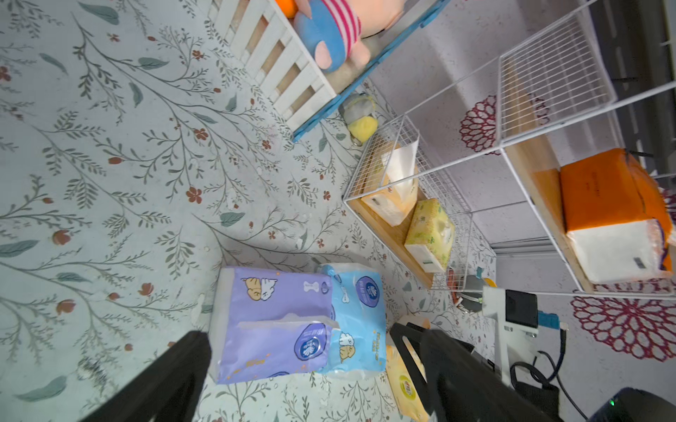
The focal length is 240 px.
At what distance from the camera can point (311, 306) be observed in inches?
10.83

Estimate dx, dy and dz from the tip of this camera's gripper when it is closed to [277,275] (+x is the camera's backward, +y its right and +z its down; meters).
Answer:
(-0.166, -0.049, 0.018)

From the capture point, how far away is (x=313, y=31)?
1.008 ft

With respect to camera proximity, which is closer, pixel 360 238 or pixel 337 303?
pixel 337 303

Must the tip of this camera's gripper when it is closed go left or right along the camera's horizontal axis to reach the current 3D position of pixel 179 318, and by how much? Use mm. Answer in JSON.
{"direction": "left", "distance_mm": 150}

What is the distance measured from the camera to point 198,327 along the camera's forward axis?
0.848 feet

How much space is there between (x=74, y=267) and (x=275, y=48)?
312 mm

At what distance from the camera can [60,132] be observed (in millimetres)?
221

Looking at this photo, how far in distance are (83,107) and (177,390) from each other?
0.961ft

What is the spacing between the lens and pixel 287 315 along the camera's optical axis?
9.98 inches

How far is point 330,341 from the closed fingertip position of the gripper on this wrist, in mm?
214

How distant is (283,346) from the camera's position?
0.25m

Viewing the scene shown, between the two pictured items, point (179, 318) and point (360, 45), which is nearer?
point (179, 318)

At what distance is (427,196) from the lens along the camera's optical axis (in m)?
0.61

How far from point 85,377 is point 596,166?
0.64 meters

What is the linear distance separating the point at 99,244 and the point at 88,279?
30 millimetres

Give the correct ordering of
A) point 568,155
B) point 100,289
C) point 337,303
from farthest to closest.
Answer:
point 568,155 → point 337,303 → point 100,289

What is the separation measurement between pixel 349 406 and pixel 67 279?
373mm

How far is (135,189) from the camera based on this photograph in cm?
24.8

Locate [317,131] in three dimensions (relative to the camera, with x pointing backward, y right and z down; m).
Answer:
(-0.421, -0.007, -0.130)

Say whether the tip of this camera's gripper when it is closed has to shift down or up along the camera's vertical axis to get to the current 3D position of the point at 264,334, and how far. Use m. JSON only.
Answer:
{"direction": "down", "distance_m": 0.067}

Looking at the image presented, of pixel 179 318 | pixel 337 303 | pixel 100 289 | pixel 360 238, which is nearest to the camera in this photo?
pixel 100 289

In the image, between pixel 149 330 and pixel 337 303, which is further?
pixel 337 303

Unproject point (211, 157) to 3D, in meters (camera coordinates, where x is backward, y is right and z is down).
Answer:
(-0.300, -0.139, -0.062)

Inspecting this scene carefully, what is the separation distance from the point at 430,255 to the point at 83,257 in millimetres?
503

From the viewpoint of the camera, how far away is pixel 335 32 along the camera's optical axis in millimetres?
310

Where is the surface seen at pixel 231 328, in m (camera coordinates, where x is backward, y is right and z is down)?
(-0.220, -0.084, 0.104)
